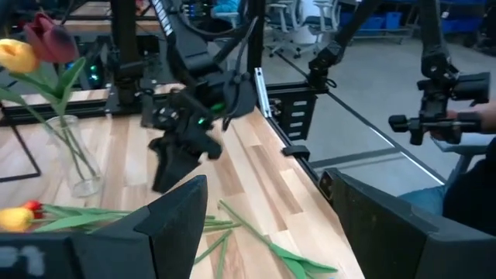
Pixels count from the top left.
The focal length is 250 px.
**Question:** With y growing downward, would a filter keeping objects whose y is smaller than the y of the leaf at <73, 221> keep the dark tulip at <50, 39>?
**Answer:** yes

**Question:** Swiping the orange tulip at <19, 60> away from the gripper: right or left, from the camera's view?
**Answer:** left

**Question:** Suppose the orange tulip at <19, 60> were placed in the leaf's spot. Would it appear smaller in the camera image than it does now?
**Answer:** yes

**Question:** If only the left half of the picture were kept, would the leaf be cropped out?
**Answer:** no

